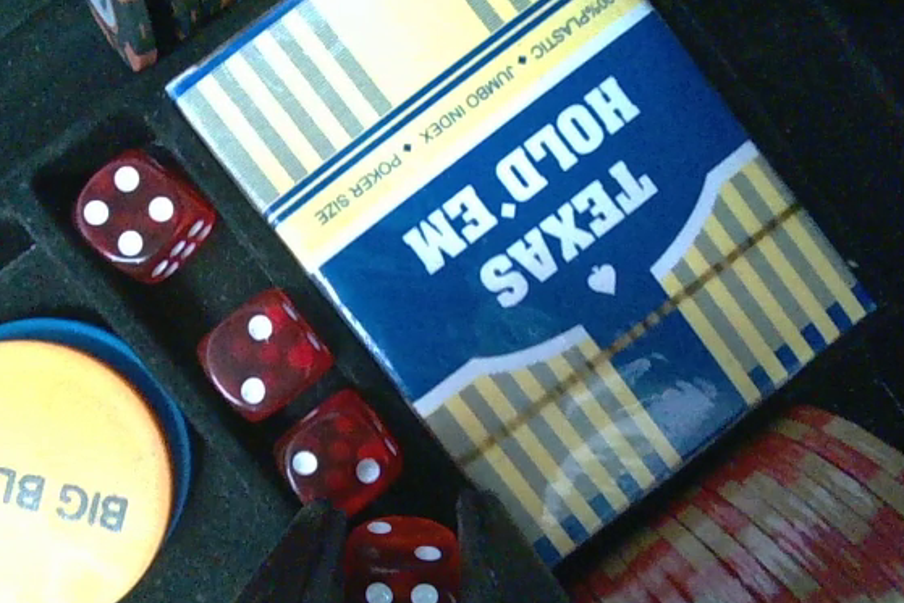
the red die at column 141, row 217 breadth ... 1.9 centimeters
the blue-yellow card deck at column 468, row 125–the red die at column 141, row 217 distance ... 5.0 centimeters
